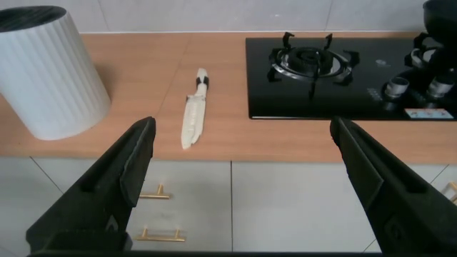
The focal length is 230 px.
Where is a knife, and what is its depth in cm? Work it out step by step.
Location: (194, 110)
Opposite edges: (185, 107), (205, 110)
Size in pixels = sqrt((205 - 185)^2 + (110 - 107)^2) = 20 px
Physical size: about 4.1 cm
Depth = focal length * physical size / size in pixels = 230 * 4.1 / 20 = 47.1 cm
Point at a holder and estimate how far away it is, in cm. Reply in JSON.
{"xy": [48, 72], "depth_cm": 37.6}
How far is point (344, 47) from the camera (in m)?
0.698
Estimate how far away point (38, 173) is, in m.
0.504
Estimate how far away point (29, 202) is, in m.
0.640
